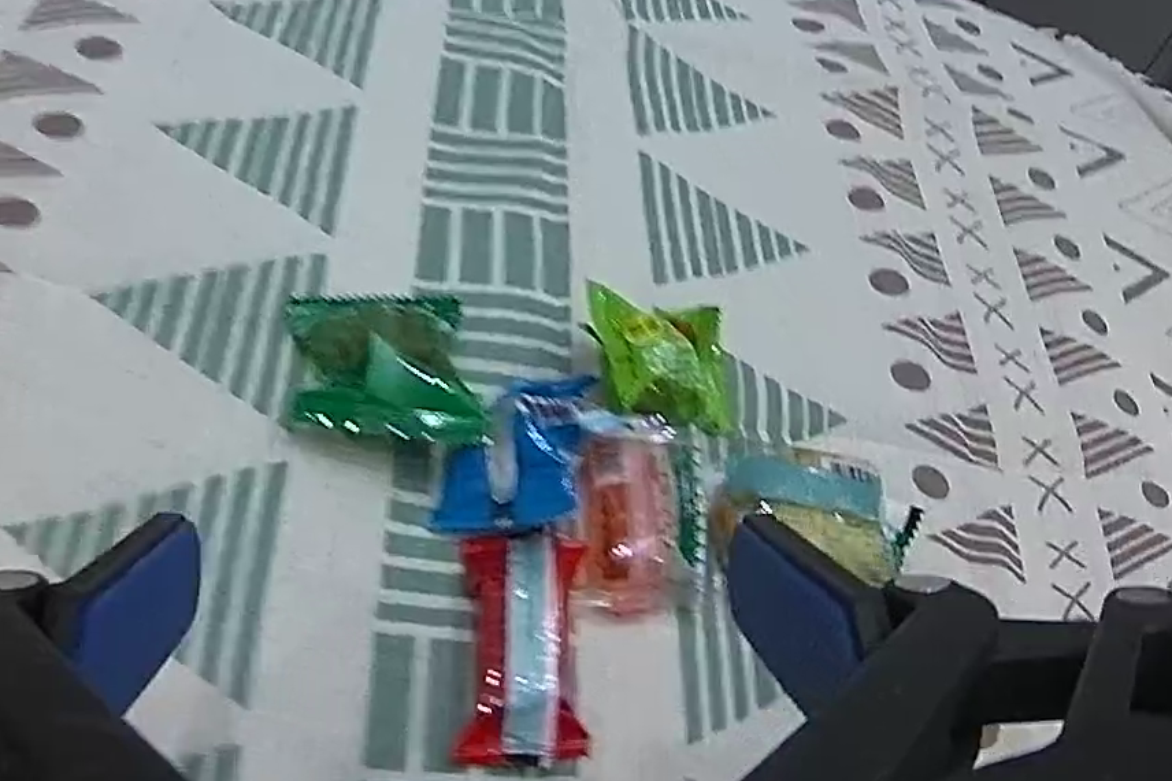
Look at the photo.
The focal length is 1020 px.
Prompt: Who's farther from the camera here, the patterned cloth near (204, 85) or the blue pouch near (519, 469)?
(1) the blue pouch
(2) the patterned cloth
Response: (2) the patterned cloth

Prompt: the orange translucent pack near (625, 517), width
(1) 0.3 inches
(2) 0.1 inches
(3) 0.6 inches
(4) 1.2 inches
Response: (4) 1.2 inches

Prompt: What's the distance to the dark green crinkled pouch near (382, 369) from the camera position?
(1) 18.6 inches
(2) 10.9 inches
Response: (2) 10.9 inches

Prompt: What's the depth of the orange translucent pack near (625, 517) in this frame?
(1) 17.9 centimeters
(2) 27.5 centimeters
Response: (2) 27.5 centimeters

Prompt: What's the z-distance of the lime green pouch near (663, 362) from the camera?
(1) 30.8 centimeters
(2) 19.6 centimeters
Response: (1) 30.8 centimeters

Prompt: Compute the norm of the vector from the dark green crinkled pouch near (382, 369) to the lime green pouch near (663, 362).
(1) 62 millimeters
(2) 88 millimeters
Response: (2) 88 millimeters

